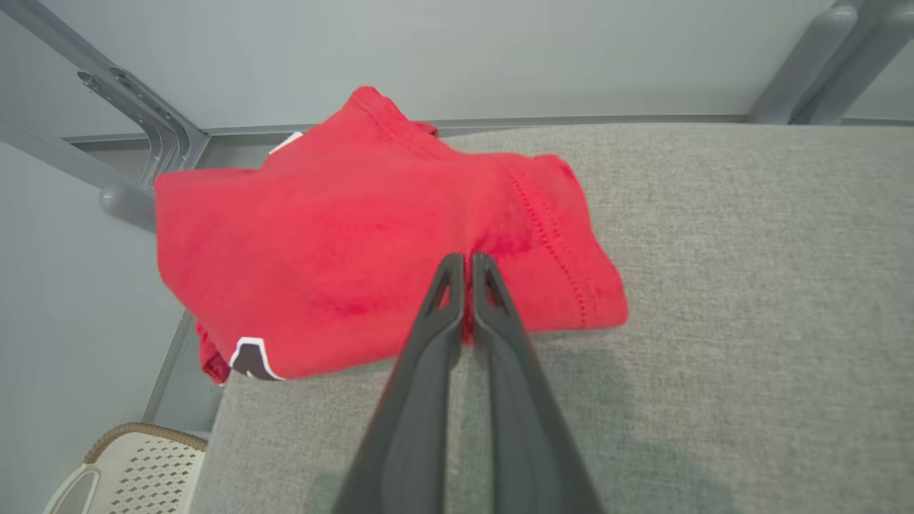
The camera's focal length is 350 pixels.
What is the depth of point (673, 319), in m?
0.127
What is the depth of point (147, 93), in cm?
59.4
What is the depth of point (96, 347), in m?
0.407
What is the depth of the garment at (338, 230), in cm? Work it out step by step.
Physical span ~ 20.8 cm
Edges: (158, 260), (583, 191)
Span in the image = sqrt((583 - 158)**2 + (260 - 191)**2) = 431 px
Distance from the camera = focal length * physical span / span in the image = 350 * 20.8 / 431 = 16.9 cm
